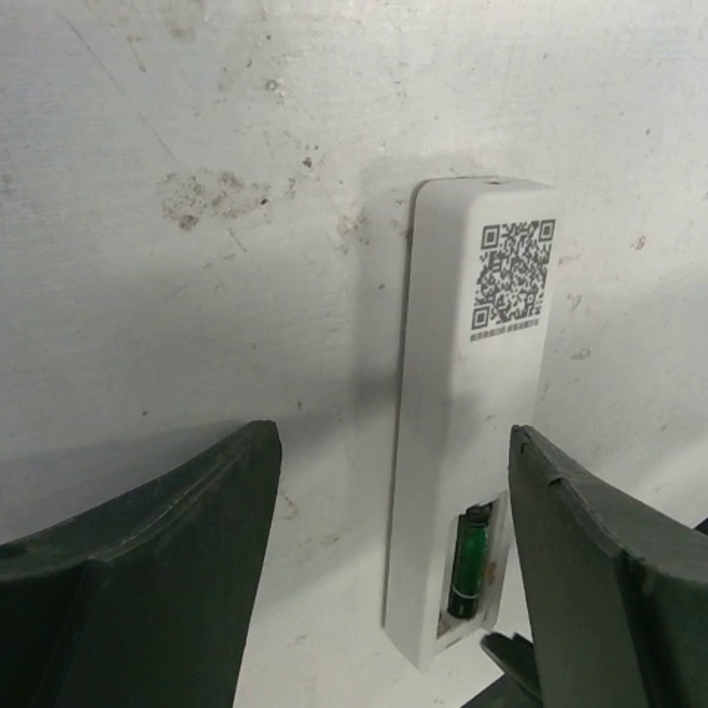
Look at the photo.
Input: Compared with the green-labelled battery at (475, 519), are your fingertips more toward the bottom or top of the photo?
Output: top
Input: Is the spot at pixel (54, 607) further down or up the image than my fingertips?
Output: down
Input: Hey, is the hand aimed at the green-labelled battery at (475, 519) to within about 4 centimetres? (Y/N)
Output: N
